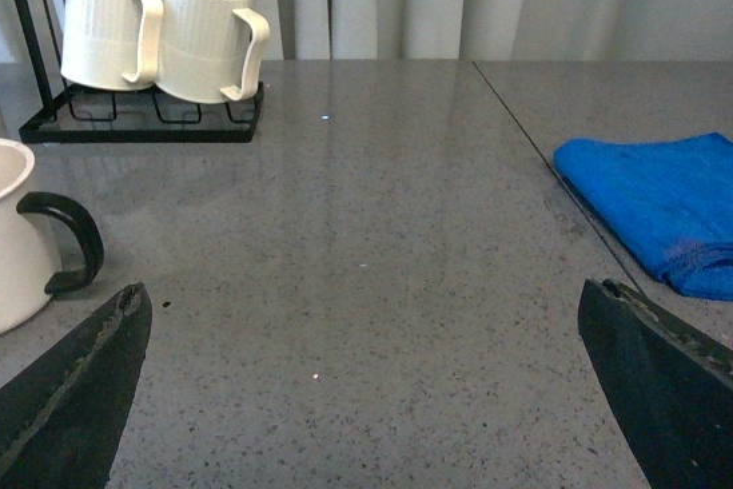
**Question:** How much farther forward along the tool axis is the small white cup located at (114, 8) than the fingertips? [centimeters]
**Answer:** 36.7 centimeters

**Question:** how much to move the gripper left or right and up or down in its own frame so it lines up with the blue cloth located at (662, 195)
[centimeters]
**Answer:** right 24.9 centimeters; down 13.4 centimeters

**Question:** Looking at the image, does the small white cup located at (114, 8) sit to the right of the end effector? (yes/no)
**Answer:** no

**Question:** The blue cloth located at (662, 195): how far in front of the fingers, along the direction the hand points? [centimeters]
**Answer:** 24.7 centimeters

